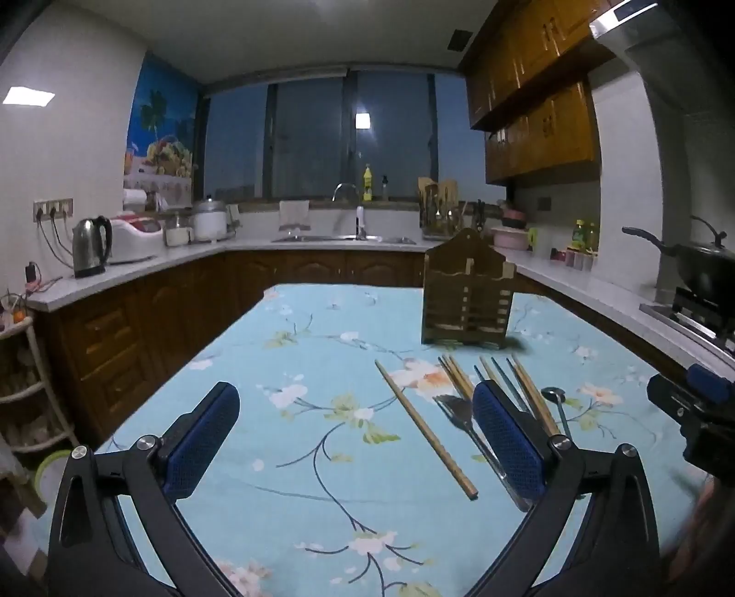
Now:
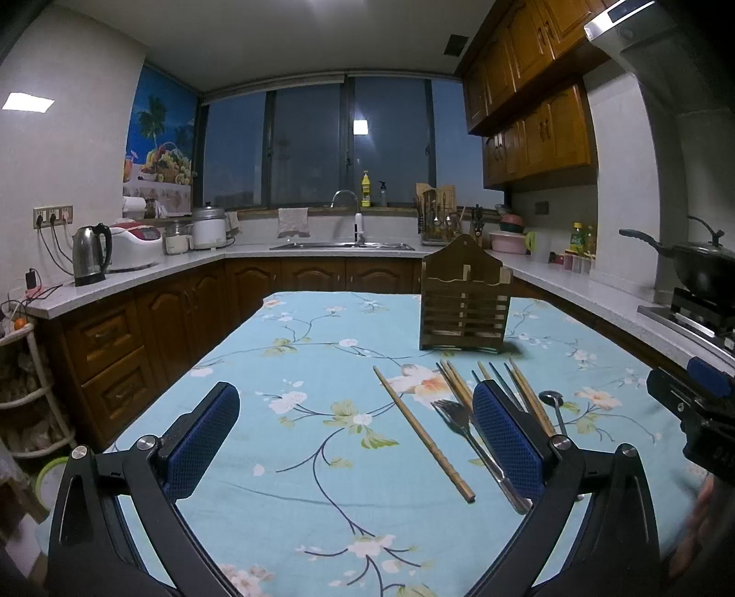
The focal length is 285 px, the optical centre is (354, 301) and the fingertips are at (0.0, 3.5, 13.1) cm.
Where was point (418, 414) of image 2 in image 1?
[420, 409]
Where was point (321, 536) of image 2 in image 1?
[321, 532]
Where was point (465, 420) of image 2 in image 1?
[467, 415]
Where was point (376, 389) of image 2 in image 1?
[378, 383]
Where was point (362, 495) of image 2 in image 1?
[364, 491]
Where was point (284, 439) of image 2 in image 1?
[284, 433]
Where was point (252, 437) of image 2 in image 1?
[252, 431]
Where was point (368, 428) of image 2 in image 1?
[369, 422]
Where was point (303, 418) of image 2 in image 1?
[304, 412]
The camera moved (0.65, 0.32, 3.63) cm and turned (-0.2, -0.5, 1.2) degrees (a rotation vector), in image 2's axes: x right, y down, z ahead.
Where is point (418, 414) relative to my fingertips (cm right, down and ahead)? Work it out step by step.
Same point in image 1: (420, 409)
Lens distortion: small
Corrected for the turn = (420, 409) rotated by (0.2, 0.5, -1.2) degrees = (425, 407)
Shift in x = 425 − 418 = 7 px, too small to triangulate
Depth ≈ 27.2 cm
Right of the camera ≈ 6.6 cm
Down from the camera ≈ 11.7 cm
From the fingertips = (right, down, depth) − fingertips = (6.6, 11.7, 27.2) − (0.0, 3.5, 13.1) = (6.6, 8.2, 14.1) cm
Between the fingers? no
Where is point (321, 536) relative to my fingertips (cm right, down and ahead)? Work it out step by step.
Same point in image 1: (321, 532)
Lens distortion: too large to triangulate
Depth ≈ 13.9 cm
Right of the camera ≈ -2.2 cm
Down from the camera ≈ 15.5 cm
From the fingertips = (right, down, depth) − fingertips = (-2.2, 15.5, 13.9) − (0.0, 3.5, 13.1) = (-2.2, 12.0, 0.8) cm
Between the fingers? no
